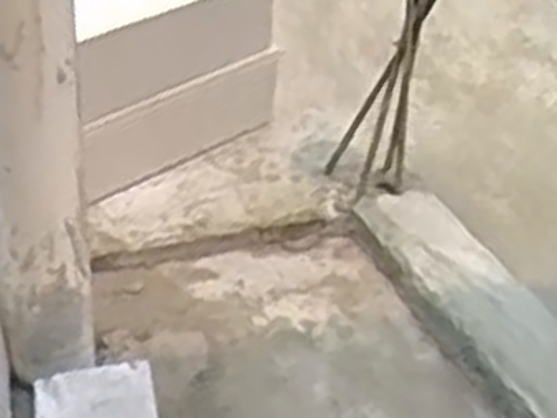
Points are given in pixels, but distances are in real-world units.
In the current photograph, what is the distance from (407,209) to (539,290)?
0.657ft

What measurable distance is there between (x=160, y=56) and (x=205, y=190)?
29.8 cm

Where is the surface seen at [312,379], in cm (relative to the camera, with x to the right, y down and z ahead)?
(3.4, 16.8, 122.6)

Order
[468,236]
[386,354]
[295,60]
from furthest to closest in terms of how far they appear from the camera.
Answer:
[295,60] > [468,236] > [386,354]

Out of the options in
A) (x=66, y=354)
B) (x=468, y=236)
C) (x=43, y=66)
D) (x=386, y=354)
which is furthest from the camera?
(x=468, y=236)

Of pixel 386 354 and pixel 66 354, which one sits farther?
pixel 386 354

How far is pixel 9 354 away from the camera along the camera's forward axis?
115.3 cm

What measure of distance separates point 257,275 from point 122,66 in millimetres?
497

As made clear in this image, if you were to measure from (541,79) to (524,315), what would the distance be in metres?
0.675

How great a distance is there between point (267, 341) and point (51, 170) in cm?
34.6

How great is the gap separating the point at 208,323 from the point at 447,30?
3.376ft

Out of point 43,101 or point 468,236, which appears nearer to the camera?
point 43,101

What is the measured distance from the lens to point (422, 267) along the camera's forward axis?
4.386 feet

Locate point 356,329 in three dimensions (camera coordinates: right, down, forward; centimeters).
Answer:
(8.2, 12.6, 128.6)

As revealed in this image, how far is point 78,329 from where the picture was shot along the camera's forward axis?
3.689 ft

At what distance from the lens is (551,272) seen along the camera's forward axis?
1.417m

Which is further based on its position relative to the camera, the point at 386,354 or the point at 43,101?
the point at 386,354

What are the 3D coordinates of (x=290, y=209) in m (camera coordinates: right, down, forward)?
(0.015, 0.001, 1.434)

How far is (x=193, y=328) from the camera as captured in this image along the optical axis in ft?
4.155

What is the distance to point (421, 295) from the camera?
1317mm

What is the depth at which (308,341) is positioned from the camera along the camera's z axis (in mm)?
1274

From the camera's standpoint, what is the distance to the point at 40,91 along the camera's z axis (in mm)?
985

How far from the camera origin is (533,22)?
206.1 cm
